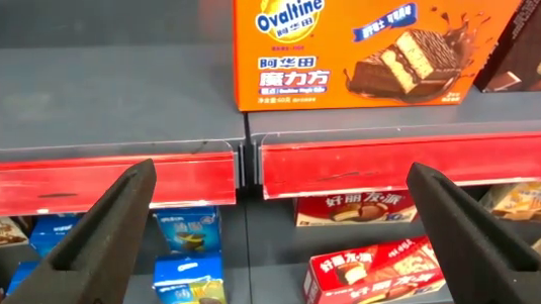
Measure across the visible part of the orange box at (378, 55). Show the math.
True span: about 17.2 cm
Edges: (235, 55), (488, 55)
Span in pixels = 488 - 235 = 253 px
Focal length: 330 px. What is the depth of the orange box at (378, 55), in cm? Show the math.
Depth = focal length * true span / span in pixels = 330 * 17.2 / 253 = 22.4 cm
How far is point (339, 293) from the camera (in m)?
0.45
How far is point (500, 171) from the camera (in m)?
0.25
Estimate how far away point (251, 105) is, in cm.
24.1
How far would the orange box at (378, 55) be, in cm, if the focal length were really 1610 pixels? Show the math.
Depth = focal length * true span / span in pixels = 1610 * 17.2 / 253 = 109.5 cm
